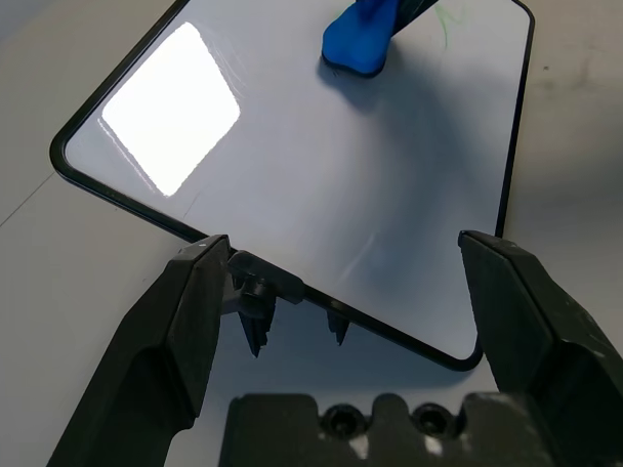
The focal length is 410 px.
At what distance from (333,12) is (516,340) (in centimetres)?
21.2

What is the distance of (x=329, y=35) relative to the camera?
22.0cm

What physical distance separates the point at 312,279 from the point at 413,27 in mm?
180

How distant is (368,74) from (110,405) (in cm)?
20.4

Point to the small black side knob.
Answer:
(254,291)

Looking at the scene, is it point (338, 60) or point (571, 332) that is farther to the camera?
point (338, 60)

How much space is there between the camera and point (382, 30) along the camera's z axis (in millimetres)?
217

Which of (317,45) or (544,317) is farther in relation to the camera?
(317,45)

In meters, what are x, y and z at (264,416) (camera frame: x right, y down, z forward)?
(-0.007, 0.028, 0.061)

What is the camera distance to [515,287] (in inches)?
3.39

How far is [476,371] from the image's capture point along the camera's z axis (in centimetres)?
18.7

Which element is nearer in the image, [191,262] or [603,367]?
[603,367]

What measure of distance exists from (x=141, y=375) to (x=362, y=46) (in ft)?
0.657

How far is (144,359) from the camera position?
75mm

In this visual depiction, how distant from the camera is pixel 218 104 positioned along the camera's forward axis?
187mm

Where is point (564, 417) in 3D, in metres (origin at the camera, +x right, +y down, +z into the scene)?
(0.047, 0.034, 0.074)

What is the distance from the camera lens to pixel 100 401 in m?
0.066

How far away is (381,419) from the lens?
0.060 meters
